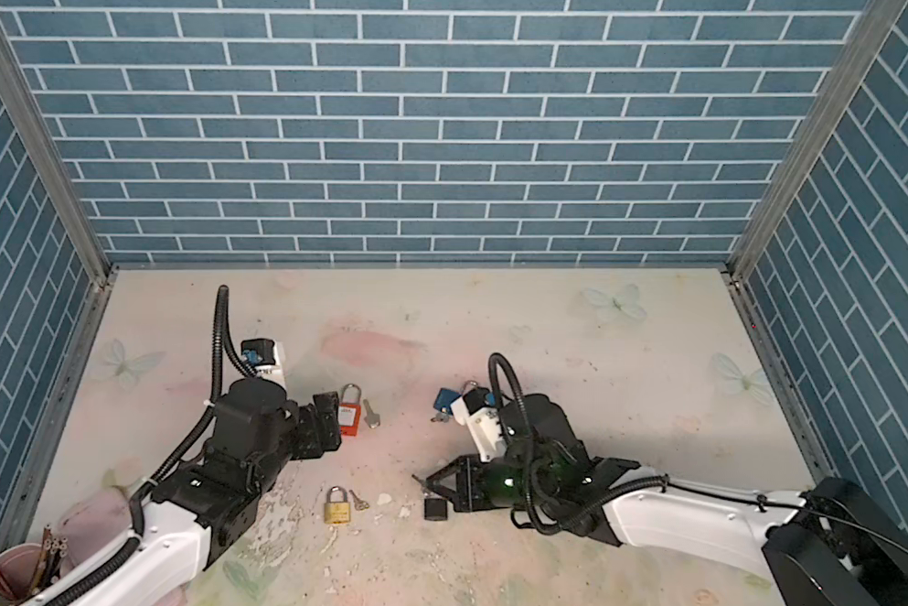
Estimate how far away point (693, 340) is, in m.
1.14
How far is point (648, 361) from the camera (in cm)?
111.0
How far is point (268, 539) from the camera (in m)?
0.91
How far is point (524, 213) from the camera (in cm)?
118.2
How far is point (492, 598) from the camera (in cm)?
86.1
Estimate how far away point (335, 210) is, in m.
1.18
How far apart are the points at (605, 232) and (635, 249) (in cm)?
8.1
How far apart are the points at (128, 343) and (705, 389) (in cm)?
94.5
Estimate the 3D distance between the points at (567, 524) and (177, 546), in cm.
36.6
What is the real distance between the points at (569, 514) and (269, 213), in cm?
75.5
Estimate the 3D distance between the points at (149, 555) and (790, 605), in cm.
48.1
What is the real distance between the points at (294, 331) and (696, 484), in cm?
72.1
